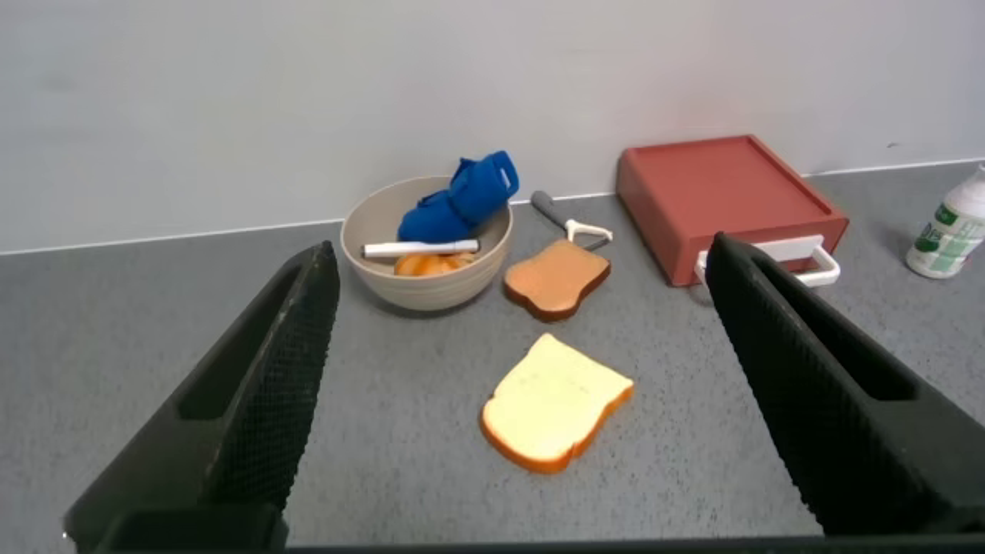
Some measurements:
Query: Estimate how far from the lens the pale bread slice at pixel <556, 403> is. Roughly is fine.
Result: approximately 386 mm
Query: Give me the width of the pale bread slice at pixel <556, 403>, please. Roughly is fine.
Result: approximately 103 mm
